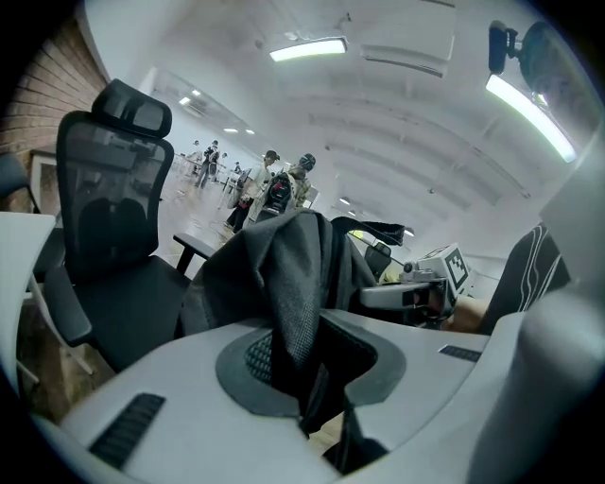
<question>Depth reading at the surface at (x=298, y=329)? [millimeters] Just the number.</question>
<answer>81</answer>
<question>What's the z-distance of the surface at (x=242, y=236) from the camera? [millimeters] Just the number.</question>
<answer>103</answer>
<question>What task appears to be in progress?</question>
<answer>Handling a dark fabric item with a gripper.</answer>
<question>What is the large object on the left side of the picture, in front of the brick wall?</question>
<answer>It is a black office chair with a mesh back and a headrest.</answer>
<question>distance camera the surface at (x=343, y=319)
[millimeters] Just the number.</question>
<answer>85</answer>
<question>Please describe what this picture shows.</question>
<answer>A fisheye view from a gripper shows dark fabric at its jaws, a black office chair to the left, and several people standing in a large white room with bright ceiling lights.</answer>
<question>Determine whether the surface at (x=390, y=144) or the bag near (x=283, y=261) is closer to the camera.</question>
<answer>bag near (x=283, y=261)</answer>
